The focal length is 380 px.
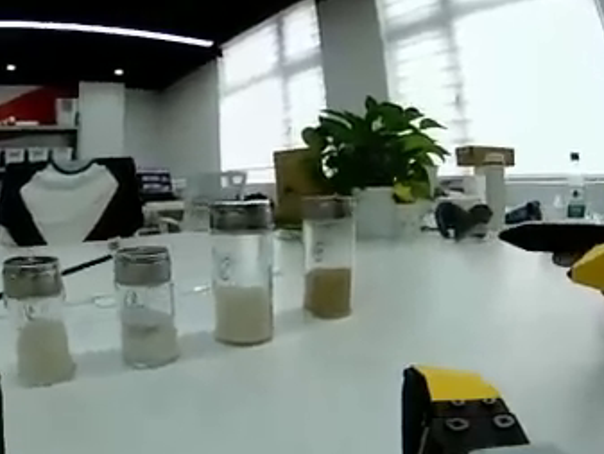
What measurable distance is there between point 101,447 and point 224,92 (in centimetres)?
443.8

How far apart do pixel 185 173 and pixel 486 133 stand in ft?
12.861

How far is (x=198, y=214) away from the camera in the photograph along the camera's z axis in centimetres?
242.3

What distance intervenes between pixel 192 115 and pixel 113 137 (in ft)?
3.812

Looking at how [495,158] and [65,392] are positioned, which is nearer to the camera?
[65,392]

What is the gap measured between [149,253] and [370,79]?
9.240 feet

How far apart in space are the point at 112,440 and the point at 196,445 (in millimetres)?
47

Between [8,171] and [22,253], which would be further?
[8,171]

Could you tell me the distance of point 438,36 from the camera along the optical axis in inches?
90.77

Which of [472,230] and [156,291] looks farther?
[472,230]

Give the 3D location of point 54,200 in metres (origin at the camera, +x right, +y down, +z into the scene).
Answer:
(-0.739, -0.078, 0.960)

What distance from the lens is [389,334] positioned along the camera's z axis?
341 millimetres

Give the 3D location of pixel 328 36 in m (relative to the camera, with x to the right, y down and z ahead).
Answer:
(0.305, -1.608, 2.968)

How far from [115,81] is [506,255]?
5.464 m

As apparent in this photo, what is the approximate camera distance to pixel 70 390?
0.674 feet

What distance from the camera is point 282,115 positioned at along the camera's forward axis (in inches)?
139.61

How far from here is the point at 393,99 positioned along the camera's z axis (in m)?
2.640

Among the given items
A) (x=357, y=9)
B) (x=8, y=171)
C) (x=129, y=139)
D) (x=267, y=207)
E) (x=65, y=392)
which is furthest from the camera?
(x=129, y=139)

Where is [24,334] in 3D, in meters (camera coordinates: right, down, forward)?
(-0.179, 0.076, 0.194)

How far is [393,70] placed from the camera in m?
2.624

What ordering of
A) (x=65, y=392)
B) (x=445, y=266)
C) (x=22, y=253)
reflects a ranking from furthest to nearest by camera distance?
(x=22, y=253) → (x=445, y=266) → (x=65, y=392)

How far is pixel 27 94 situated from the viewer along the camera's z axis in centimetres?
384.5

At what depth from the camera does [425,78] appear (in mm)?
2440
